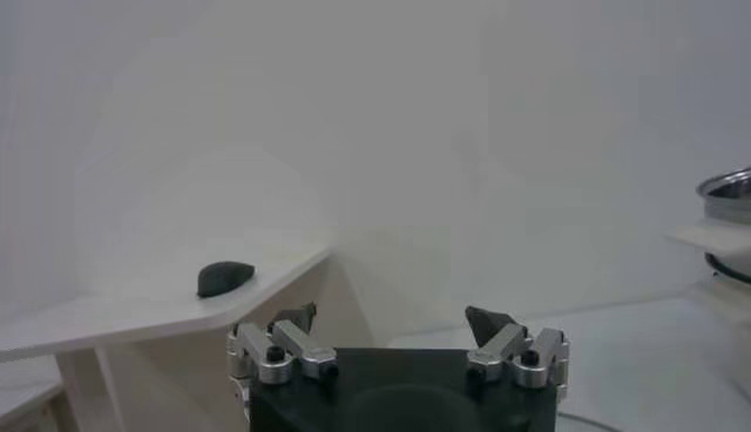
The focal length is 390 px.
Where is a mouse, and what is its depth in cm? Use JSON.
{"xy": [223, 276], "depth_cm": 56.2}
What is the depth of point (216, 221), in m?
0.793
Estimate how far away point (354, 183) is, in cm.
71.8
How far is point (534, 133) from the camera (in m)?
0.638
